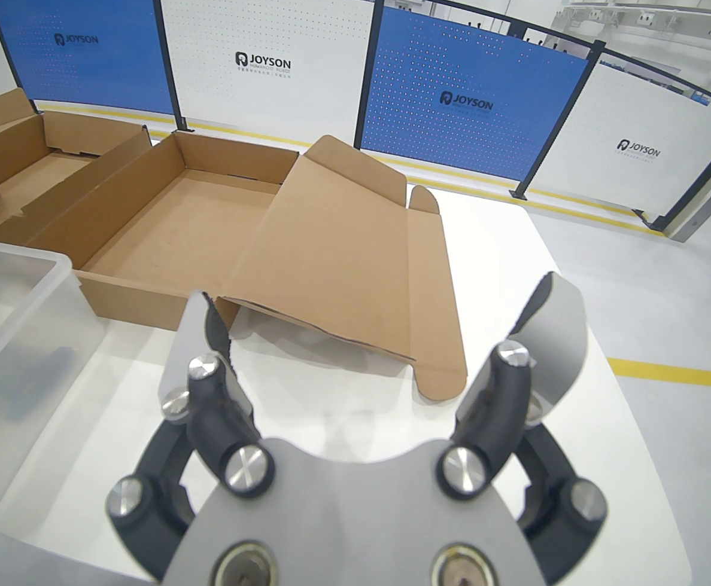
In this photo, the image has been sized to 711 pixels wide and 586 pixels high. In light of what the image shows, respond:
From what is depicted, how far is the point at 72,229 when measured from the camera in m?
0.310

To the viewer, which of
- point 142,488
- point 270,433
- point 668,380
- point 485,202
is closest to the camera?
point 142,488

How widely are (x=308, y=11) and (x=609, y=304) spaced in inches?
104.09

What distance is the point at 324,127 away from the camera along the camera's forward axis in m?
2.232

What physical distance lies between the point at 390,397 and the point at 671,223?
358.1 cm

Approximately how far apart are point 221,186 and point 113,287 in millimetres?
279

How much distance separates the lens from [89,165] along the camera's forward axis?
364mm

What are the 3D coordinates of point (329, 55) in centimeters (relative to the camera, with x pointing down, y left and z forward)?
(-165.5, 18.1, 185.2)

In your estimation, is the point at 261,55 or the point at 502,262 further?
the point at 261,55

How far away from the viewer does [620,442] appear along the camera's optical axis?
0.293 meters

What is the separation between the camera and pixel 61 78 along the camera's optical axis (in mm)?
2034

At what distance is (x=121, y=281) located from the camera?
25.2 cm

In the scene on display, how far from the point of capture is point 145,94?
2115mm

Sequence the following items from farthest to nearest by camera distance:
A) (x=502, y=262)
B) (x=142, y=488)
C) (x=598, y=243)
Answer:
(x=598, y=243) > (x=502, y=262) > (x=142, y=488)

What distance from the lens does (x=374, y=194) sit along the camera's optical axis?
0.488 m

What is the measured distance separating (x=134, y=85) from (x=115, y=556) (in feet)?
10.085

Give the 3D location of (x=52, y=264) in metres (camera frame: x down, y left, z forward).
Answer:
(-0.023, 0.250, 0.222)

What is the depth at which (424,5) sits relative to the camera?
5.425 feet

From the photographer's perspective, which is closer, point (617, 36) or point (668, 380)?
point (668, 380)

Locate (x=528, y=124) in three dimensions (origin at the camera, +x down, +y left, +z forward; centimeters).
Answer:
(-127.8, -131.7, 202.8)

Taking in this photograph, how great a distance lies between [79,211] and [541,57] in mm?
2554

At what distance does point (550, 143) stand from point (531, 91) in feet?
1.457
